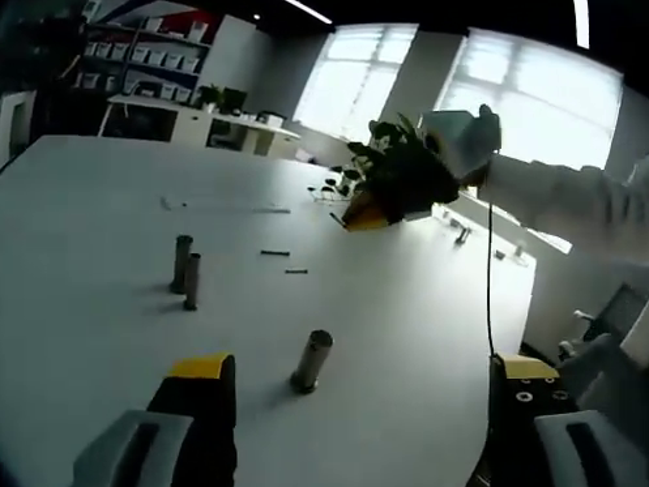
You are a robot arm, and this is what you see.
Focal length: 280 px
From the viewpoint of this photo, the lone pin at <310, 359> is 214 millimetres away.
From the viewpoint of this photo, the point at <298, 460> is 162 millimetres away.
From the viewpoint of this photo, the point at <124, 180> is 471 millimetres away.
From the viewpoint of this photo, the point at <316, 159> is 3864 millimetres away.
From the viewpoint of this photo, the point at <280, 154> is 3387 millimetres away.
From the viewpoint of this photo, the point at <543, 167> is 241 millimetres away.
